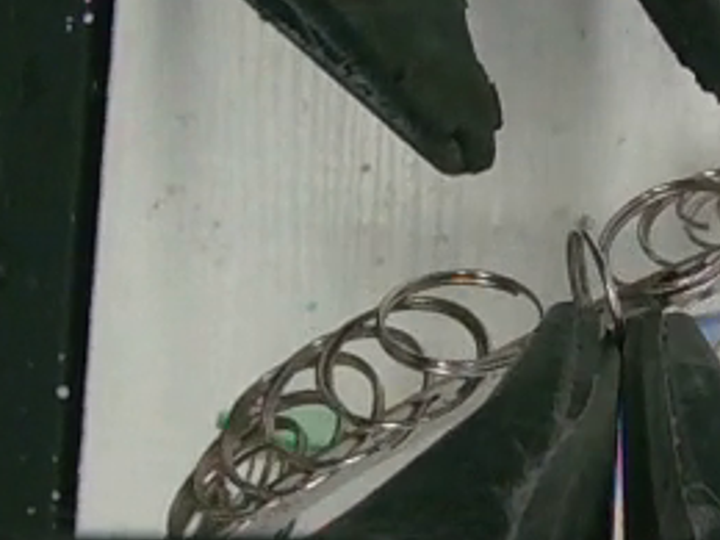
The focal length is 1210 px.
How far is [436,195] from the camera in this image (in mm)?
279

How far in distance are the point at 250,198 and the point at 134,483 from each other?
0.238ft

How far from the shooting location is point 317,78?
0.929ft

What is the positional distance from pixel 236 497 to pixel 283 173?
76mm

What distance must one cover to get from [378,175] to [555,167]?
0.041m

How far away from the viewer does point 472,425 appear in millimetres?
103

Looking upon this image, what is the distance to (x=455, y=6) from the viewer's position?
15.0 cm

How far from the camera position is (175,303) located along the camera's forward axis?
297 millimetres

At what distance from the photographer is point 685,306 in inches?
10.45

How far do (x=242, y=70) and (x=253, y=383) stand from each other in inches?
2.84

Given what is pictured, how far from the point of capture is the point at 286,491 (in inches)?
11.31

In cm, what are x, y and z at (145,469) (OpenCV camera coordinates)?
(-4.8, 4.6, 30.3)

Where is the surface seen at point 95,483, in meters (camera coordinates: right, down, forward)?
(-0.059, 0.049, 0.306)

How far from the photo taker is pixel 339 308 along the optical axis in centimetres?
28.7

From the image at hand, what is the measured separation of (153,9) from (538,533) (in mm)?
233

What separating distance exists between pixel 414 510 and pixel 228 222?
21.1cm

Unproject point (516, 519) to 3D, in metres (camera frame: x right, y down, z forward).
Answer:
(0.011, 0.017, 0.082)

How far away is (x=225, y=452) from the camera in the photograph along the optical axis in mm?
285
